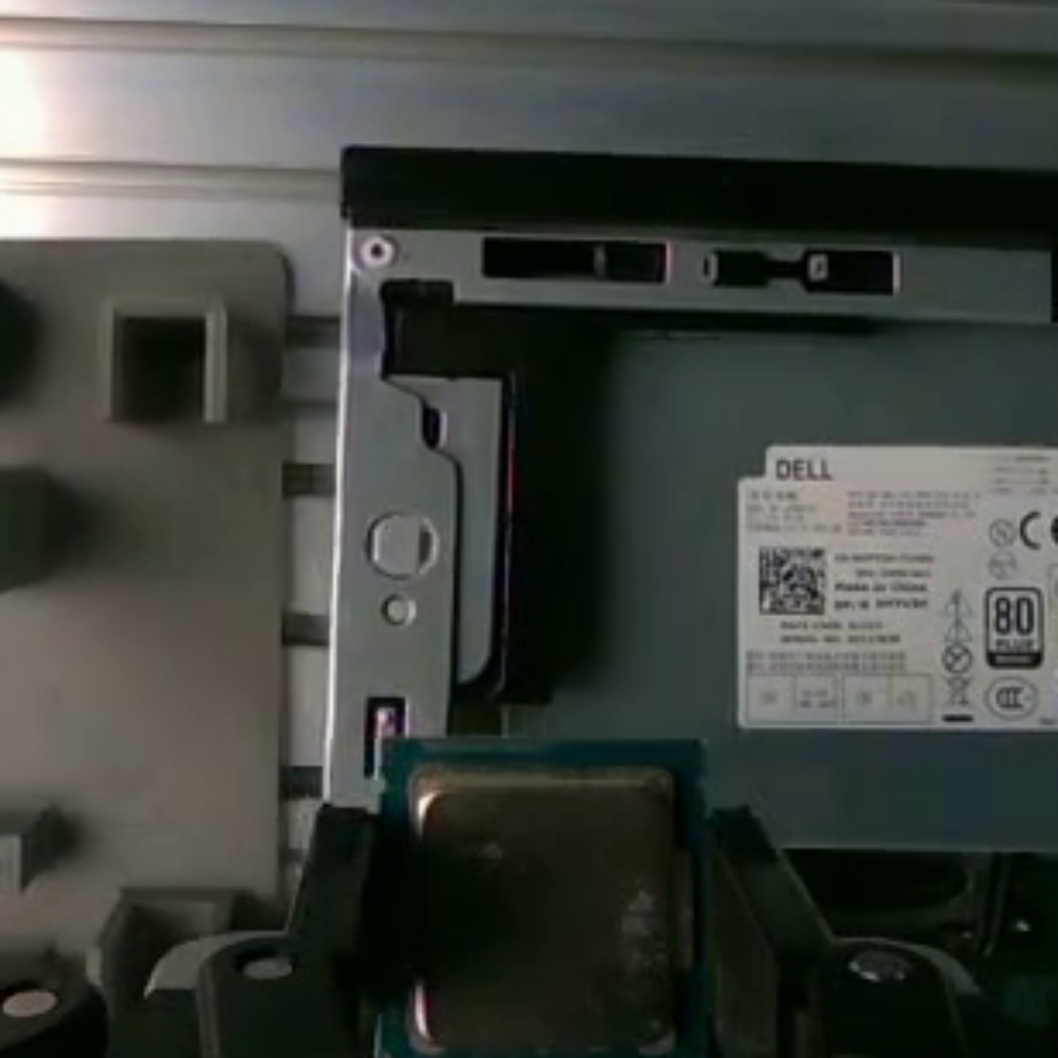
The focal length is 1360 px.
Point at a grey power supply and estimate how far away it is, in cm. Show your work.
Position in the image: (929, 599)
Opposite edges: (926, 847), (932, 328)
Size in the image = √((932 − 926)² + (847 − 328)²) = 519 px
Real size ≈ 7.8 cm
Depth = focal length × real size / size in the image = 1360 × 7.8 / 519 = 20.4 cm
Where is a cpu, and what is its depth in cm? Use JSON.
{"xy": [544, 908], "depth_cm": 15.3}
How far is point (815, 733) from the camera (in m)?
0.20
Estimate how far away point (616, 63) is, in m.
0.37
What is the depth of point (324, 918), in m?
0.12
